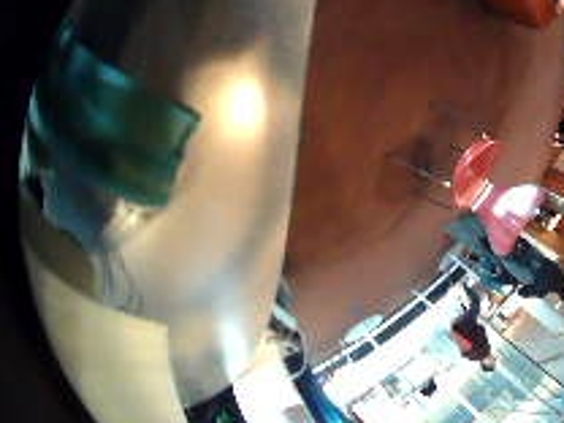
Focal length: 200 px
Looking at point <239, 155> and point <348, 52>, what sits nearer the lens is point <239, 155>.
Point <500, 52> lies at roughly 62.8 cm from the camera.
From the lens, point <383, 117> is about 89.0 cm away.
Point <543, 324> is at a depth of 175.1 cm.
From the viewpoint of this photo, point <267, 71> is 7.5 cm away.
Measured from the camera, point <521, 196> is 57.5 cm away.
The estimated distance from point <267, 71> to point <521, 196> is 137.9 cm.
